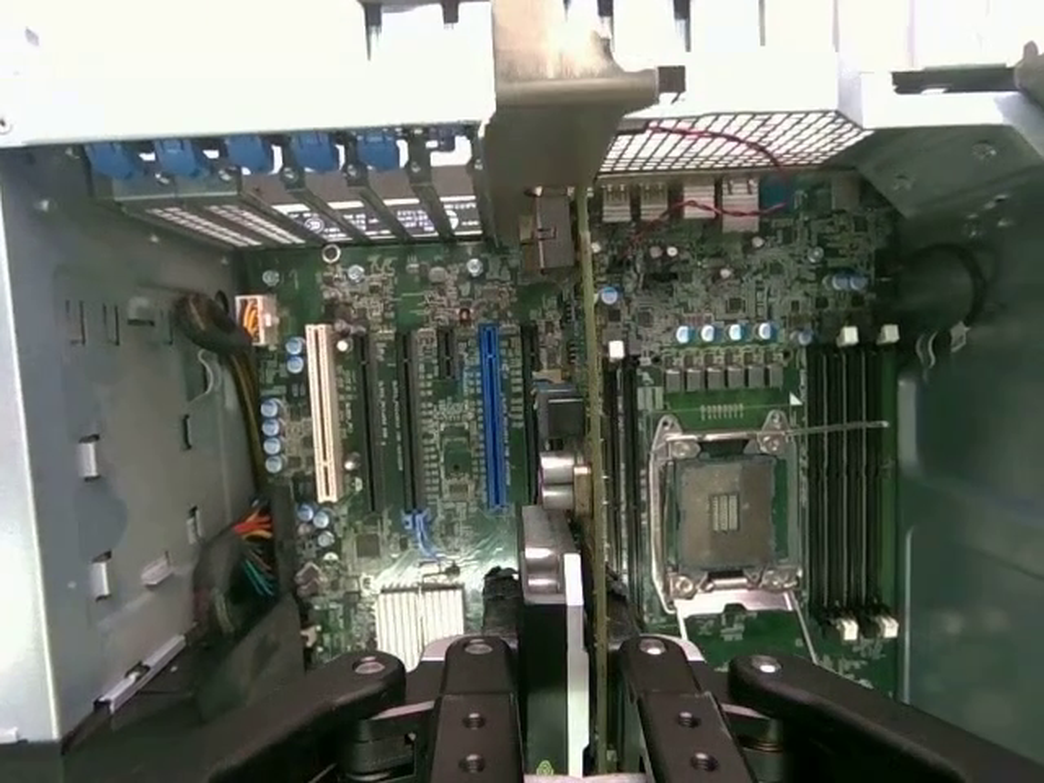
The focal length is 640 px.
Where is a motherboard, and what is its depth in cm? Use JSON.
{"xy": [411, 362], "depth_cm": 31.7}
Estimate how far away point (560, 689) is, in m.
0.11
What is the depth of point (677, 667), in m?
0.10
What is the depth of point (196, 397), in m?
0.27
